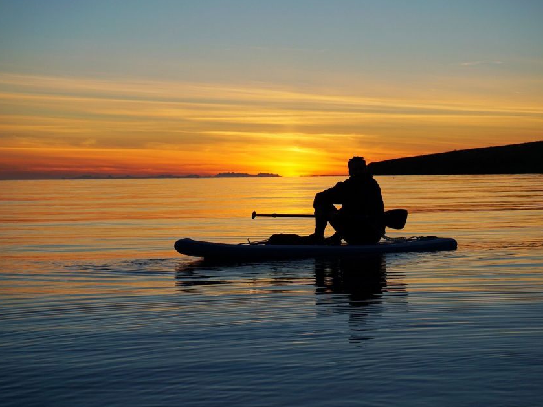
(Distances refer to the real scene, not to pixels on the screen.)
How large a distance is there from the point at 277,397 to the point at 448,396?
60.1 inches

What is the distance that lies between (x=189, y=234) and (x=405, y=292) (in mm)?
15999

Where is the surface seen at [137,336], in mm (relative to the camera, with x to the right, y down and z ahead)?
(-1743, 1727, 9174)

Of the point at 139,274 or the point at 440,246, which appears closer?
the point at 139,274

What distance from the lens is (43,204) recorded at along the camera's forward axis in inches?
2223

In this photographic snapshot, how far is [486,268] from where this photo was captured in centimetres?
1584

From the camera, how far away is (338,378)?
6895 millimetres

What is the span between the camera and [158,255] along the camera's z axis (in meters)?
20.4

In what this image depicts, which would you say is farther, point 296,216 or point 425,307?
point 296,216

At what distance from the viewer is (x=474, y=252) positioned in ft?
63.3

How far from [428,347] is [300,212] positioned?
32036mm

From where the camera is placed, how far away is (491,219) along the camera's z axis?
3148cm

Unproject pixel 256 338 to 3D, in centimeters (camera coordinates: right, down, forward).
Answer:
(-19, 170, 883)

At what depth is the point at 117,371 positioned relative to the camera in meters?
7.32

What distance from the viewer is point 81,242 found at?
80.2 ft

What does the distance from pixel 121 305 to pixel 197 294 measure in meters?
1.60

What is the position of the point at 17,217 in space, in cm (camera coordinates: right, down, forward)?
(-1410, 76, 3931)

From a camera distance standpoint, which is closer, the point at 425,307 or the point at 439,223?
the point at 425,307

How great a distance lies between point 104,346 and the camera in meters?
8.56

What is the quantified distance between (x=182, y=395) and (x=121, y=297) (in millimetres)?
6492

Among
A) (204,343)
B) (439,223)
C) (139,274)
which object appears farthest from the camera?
(439,223)

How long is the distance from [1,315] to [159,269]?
6.15 m

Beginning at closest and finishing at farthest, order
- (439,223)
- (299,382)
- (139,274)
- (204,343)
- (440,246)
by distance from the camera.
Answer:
1. (299,382)
2. (204,343)
3. (139,274)
4. (440,246)
5. (439,223)
